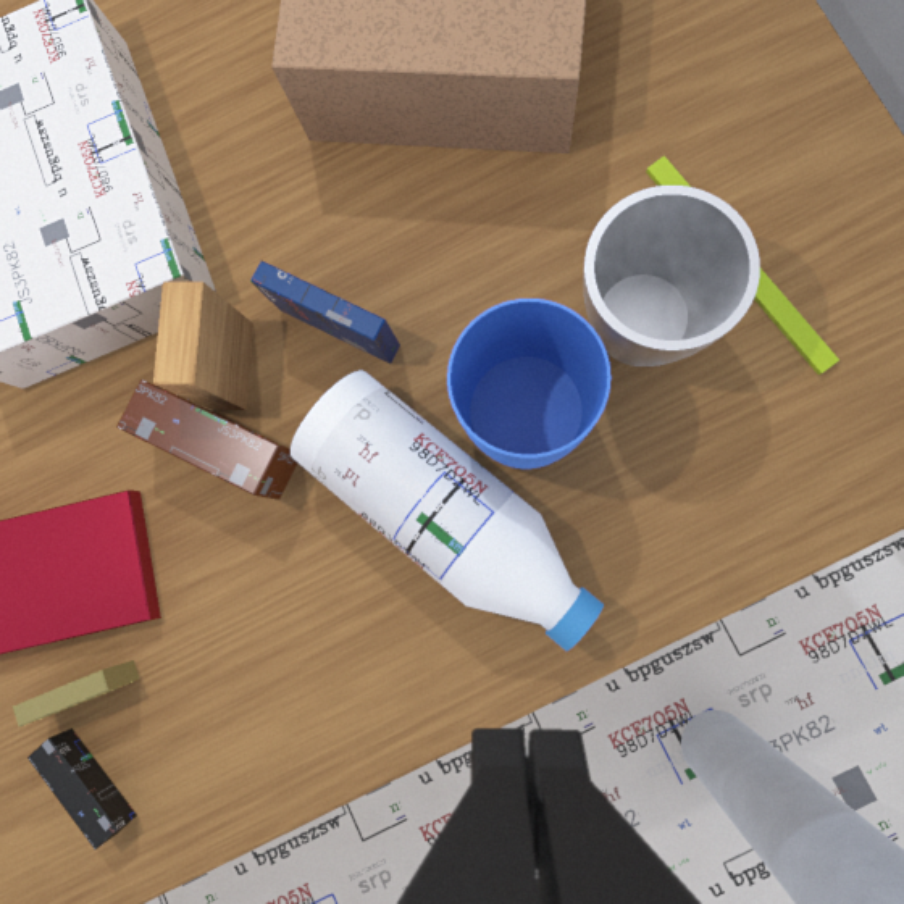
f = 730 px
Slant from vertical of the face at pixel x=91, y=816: 89 degrees
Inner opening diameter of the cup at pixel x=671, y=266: 0.070 m
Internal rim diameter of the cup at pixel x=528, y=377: 0.069 m
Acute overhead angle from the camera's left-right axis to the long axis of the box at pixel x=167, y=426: 26 degrees
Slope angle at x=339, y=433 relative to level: 6 degrees
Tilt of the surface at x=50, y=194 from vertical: 90 degrees
